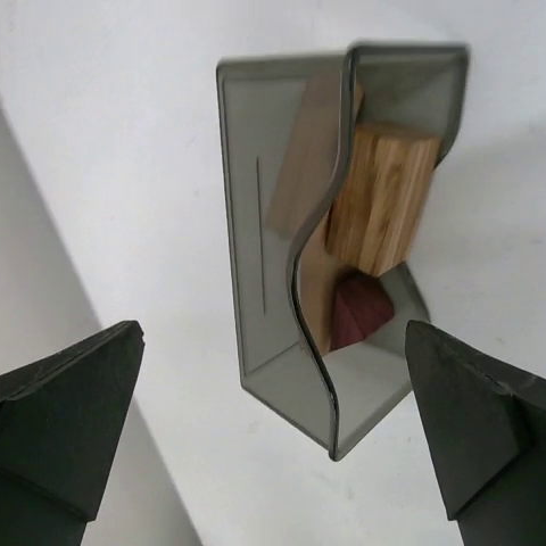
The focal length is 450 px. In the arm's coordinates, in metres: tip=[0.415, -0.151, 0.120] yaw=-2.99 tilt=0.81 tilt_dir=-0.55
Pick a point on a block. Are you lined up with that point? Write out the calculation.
Block: at (378, 207)
Spot straight below the gripper: (370, 267)
Offset right in the picture ~ 0.002 m
Offset up in the picture ~ 0.028 m
Picture right, in the arm's axes = (cos(yaw), sin(yaw)) = (cos(-2.99), sin(-2.99)) = (-0.989, -0.151)
Picture up, in the arm's axes = (-sin(yaw), cos(yaw)) = (0.151, -0.989)
Move = offset right * picture right + offset up * picture up = 0.002 * (-0.989, -0.151) + 0.028 * (0.151, -0.989) = (0.002, -0.028) m
Goal = tip + move = (0.415, -0.151) + (0.002, -0.028) = (0.417, -0.179) m
Length of the move = sqrt(0.002**2 + (-0.028)**2) = 0.028 m
Lined up (within 0.02 m)? 0.028 >= 0.02, so no
